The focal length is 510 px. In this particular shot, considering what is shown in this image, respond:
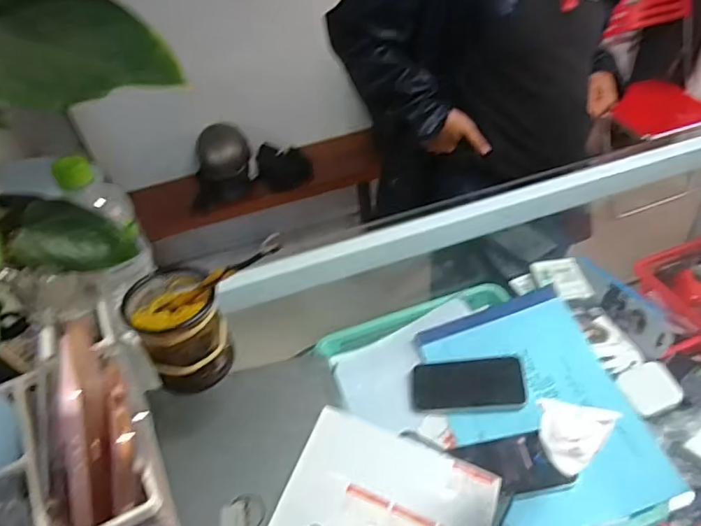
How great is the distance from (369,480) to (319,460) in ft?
0.194

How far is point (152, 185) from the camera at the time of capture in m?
2.130

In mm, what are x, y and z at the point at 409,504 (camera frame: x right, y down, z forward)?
(65, 262, 558)

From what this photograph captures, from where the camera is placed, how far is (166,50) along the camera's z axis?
352mm

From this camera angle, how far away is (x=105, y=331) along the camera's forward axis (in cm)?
44.6

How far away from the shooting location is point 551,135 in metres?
0.924

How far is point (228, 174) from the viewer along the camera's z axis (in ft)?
5.923

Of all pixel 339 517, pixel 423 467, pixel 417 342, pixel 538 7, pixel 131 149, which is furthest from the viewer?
pixel 131 149

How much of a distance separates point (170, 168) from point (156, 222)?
9.38 inches

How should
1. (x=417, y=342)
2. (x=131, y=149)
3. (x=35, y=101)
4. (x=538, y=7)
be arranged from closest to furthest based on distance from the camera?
(x=35, y=101) < (x=417, y=342) < (x=538, y=7) < (x=131, y=149)

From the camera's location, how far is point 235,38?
85.04 inches

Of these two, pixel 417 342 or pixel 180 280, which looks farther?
pixel 417 342

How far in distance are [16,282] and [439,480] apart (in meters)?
0.463

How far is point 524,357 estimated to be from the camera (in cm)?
68.1

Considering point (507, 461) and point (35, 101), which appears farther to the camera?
point (507, 461)

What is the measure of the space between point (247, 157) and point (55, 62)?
157.0 cm

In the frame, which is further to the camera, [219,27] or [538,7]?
[219,27]

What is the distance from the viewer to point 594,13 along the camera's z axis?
90.5cm

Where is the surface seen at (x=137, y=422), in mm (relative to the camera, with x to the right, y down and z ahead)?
(-133, 99, 321)

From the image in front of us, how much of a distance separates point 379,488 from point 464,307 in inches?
11.99

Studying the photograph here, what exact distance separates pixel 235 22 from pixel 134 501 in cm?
211.9

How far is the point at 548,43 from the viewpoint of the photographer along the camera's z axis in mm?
865

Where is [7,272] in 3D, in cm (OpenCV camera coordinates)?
(-26.5, 0.7, 39.7)
